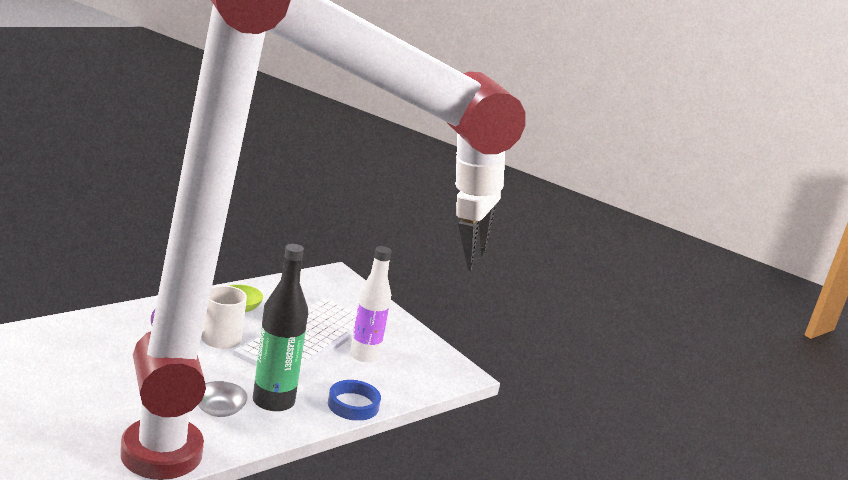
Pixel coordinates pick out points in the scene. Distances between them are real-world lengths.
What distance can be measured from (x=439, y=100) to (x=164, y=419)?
2.077ft

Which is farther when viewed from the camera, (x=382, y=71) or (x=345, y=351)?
(x=345, y=351)

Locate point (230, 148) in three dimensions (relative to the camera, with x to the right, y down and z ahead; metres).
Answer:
(-0.263, -0.124, 1.356)

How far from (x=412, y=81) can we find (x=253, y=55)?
8.91 inches

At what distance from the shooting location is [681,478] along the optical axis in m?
2.882

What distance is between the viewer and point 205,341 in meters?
1.899

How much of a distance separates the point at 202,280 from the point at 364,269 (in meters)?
2.318

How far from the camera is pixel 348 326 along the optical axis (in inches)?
79.59

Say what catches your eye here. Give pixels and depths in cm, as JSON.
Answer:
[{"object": "mug", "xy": [224, 317], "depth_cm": 186.6}, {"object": "bottle", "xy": [282, 338], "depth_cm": 168.1}]

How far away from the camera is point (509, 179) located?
493.4cm

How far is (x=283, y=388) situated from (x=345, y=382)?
138 millimetres

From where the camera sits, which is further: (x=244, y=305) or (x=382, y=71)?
(x=244, y=305)

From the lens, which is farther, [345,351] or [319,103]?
[319,103]

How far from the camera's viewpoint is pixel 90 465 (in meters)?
1.530

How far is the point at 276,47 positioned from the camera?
575.4cm

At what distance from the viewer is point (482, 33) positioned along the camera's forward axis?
16.410 feet

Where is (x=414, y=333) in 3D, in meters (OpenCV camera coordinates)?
(-0.020, 0.195, 2.078)

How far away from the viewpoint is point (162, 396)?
1.471 m
